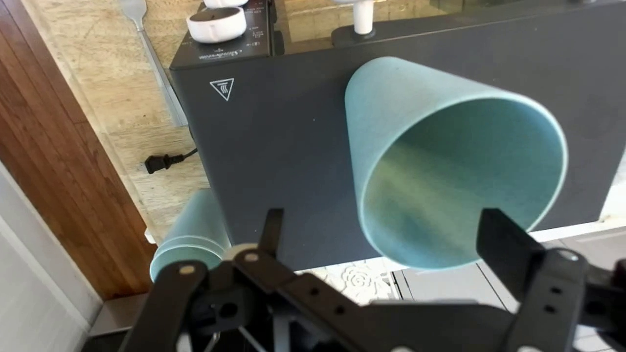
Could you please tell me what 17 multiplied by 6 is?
17 multiplied by 6 is 102.

Distance of the surface at (483, 76) from the lens? Reply in plain English.
About 0.265 m from the camera.

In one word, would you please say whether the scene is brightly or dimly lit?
Bright

The surface at (270, 96) closer than the surface at (319, 249)? (yes/no)
Yes

Would you say the cup near (386, 98) or the oven near (283, 147) is farther from the camera? Reply in plain English.
The oven is farther.

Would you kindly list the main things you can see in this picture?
I can see two pale blue-green cups, a dark appliance with a knob, a metal utensil, a black plug and a black gripper.

What's the front-to-back distance from the surface at (525, 142) to the surface at (335, 122), relative to the camera? Reply in plain English.
Just about 0.111 m.

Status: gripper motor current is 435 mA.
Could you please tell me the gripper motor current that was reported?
The reported gripper motor current is 435 mA.

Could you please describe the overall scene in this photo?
A black gripper is visible along the bottom of the view, with a pale blue-green cup between its jaws. Behind it is a dark appliance with a triangular warning symbol, resting on a light wood-look surface. A similar cup, a metal utensil and a black plug lie to the left, near a strip of reddish-brown wood.

